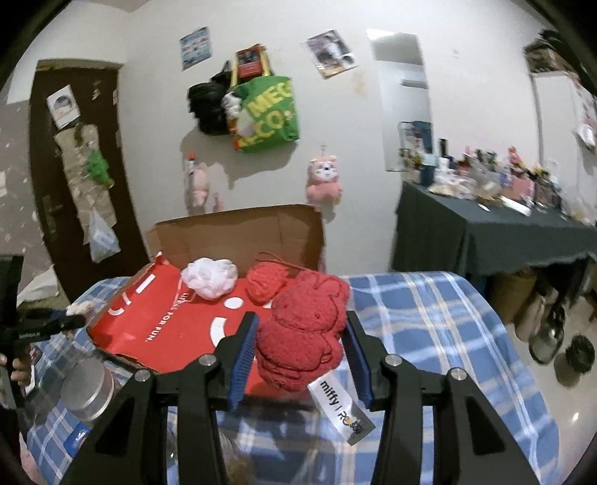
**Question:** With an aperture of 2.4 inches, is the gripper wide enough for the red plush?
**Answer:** yes

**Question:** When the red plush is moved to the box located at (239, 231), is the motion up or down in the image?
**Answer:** up

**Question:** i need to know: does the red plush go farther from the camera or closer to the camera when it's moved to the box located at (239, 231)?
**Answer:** farther

